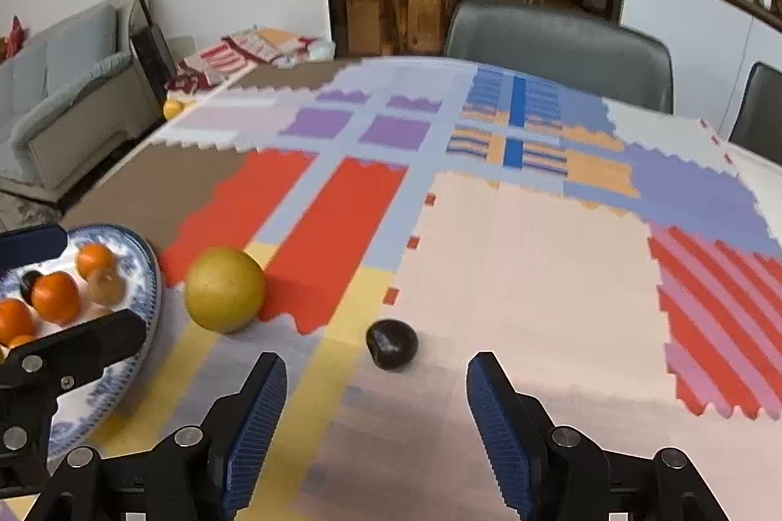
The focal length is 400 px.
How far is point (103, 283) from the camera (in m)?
0.23
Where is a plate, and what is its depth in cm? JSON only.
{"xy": [84, 407], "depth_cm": 17.3}
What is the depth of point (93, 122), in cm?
142.1
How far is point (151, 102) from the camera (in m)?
1.74
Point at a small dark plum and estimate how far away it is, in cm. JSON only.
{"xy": [393, 343], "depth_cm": 19.3}
